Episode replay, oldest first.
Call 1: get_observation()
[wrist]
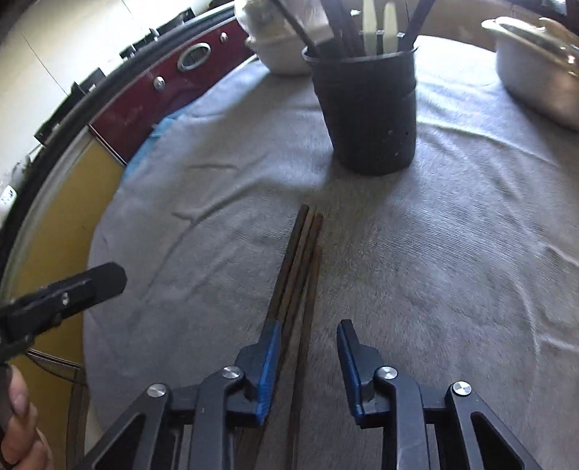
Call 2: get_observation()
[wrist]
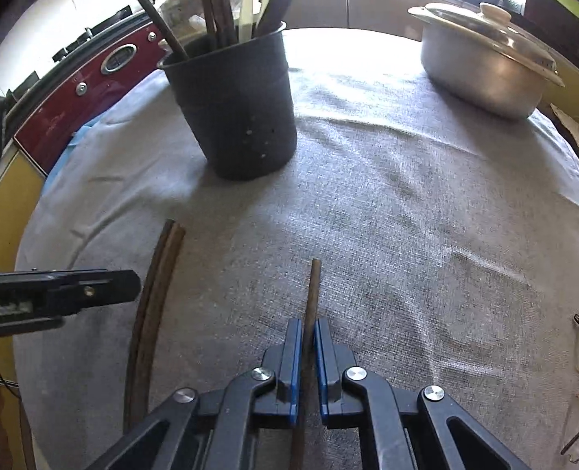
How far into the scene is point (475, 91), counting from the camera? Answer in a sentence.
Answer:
Its depth is about 19.0 cm.
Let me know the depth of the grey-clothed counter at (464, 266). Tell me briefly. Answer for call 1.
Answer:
Close to 13.3 cm.
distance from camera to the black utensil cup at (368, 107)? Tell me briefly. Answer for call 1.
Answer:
14.1 cm or so.
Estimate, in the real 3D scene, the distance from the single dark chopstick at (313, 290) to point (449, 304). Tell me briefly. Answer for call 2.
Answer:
About 8.1 cm, straight-line.
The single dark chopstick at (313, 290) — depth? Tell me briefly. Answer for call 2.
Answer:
Roughly 13.3 cm from the viewpoint.
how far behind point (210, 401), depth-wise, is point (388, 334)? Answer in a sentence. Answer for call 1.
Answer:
My estimate is 7.1 cm.
